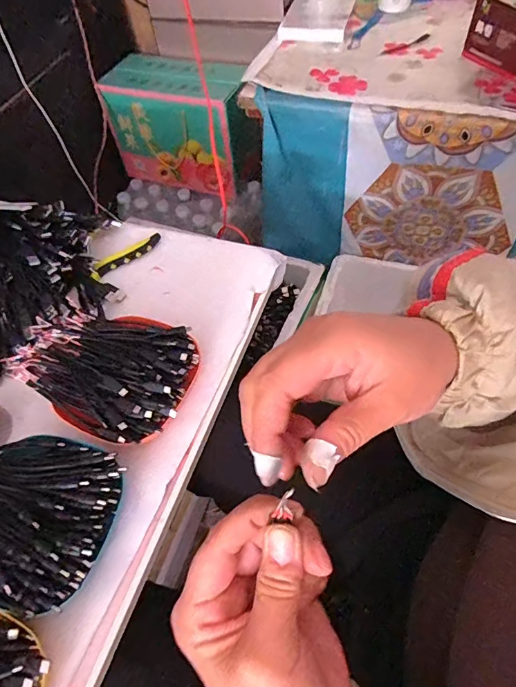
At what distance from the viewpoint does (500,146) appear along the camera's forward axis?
0.684 m

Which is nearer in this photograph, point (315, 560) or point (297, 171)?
point (315, 560)

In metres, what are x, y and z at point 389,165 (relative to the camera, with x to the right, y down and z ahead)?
(0.227, -0.307, 0.762)

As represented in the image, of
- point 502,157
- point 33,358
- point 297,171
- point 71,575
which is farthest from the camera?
point 297,171

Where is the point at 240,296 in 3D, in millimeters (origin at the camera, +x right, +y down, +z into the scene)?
(-21, -56, 534)

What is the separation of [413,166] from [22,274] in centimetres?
63.1

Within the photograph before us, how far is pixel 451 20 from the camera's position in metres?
0.835

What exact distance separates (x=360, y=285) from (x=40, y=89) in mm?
727

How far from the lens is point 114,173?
3.670 ft

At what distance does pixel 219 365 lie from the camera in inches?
18.82

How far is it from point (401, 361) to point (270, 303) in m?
0.750

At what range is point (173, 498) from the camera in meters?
0.409

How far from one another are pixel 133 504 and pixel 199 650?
21.1 cm

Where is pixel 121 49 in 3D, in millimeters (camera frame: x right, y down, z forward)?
(-303, -653, 980)

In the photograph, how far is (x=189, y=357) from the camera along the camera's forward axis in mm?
445

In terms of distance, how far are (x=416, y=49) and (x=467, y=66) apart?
0.324ft

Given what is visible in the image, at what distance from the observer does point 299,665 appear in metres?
0.187

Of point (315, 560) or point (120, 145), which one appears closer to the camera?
point (315, 560)

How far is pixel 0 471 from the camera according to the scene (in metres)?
0.390

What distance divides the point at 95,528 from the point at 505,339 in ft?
1.082

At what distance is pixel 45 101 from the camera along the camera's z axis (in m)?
0.862

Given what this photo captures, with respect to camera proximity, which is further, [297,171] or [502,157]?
[297,171]

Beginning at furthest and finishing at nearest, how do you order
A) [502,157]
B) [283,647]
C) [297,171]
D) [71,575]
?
[297,171] → [502,157] → [71,575] → [283,647]
